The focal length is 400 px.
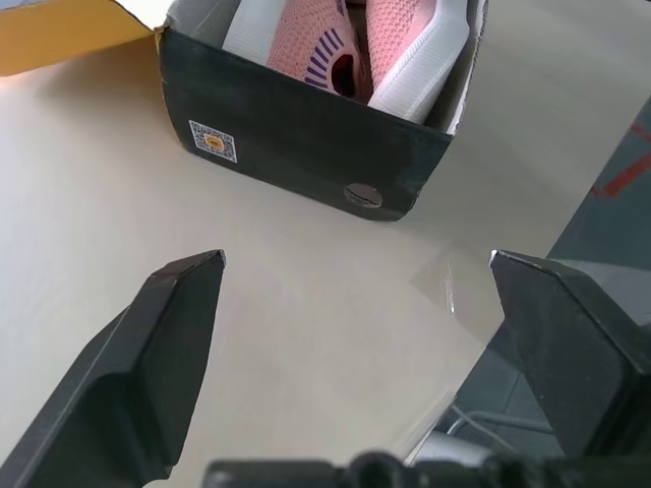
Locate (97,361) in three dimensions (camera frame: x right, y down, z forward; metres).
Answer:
(-0.036, 0.018, 0.062)

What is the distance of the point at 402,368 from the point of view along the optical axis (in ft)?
0.565

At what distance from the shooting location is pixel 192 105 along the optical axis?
0.177 metres

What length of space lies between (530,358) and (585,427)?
1.9cm

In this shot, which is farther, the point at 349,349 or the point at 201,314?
the point at 349,349

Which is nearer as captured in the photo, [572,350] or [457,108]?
[572,350]

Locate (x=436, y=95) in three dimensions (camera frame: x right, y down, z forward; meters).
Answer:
(0.047, -0.064, 0.170)

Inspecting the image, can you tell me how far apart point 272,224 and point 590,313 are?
0.150 m

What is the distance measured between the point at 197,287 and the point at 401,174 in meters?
0.116

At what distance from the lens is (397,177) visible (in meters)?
0.178

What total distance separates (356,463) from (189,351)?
4.2 centimetres

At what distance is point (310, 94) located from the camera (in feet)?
0.507

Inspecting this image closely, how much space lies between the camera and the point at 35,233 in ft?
0.588

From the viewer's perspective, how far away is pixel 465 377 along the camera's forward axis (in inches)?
6.86

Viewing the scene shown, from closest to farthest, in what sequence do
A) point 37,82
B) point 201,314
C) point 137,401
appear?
point 137,401 → point 201,314 → point 37,82

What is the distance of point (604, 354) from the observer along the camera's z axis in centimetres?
6.4

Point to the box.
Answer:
[305,132]

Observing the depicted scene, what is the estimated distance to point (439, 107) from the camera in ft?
0.568
